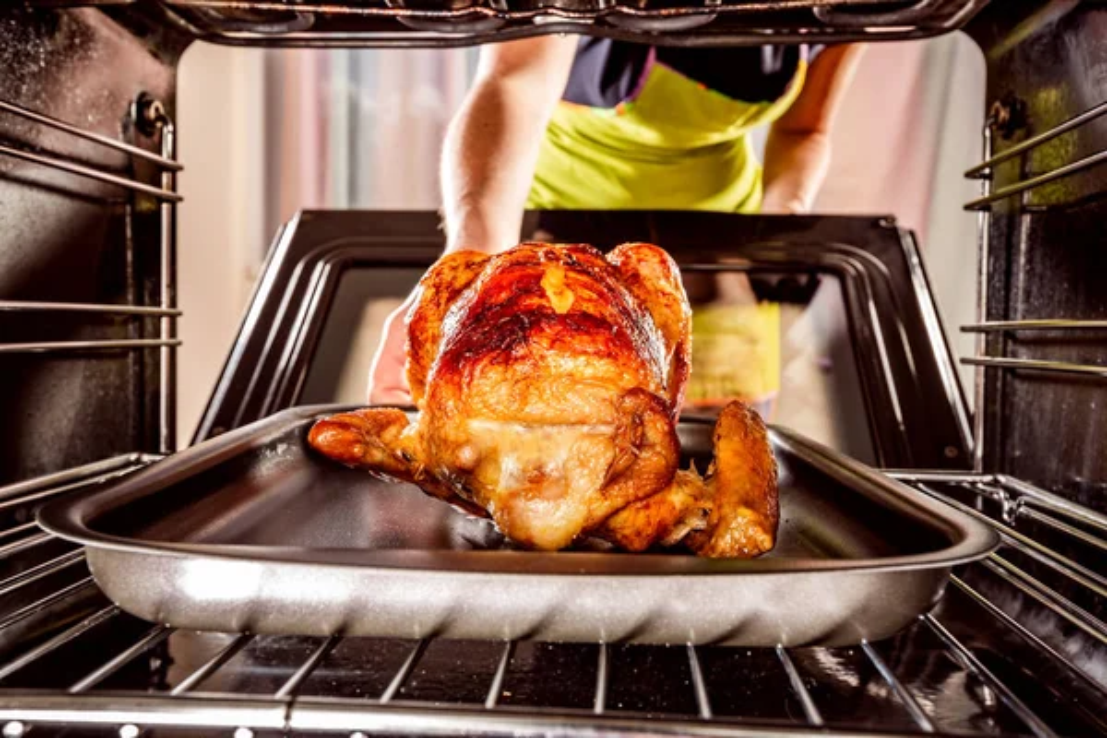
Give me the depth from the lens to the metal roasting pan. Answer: roughly 568 mm
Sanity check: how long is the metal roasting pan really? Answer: roughly 380 mm
